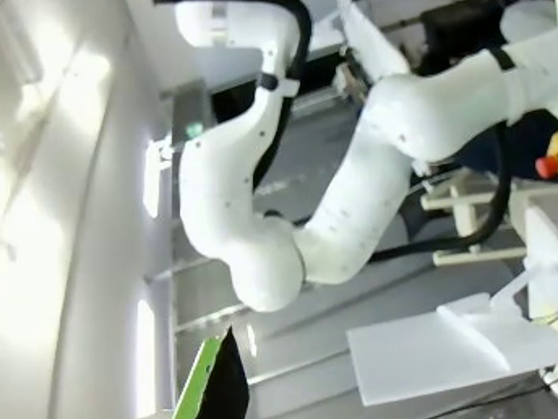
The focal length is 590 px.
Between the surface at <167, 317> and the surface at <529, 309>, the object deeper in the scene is the surface at <167, 317>.
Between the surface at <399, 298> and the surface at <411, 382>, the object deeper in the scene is the surface at <399, 298>.
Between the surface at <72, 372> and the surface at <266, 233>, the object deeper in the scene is the surface at <72, 372>.
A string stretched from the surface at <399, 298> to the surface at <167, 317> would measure 1.51 m.
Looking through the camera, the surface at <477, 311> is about 1.23 m away.
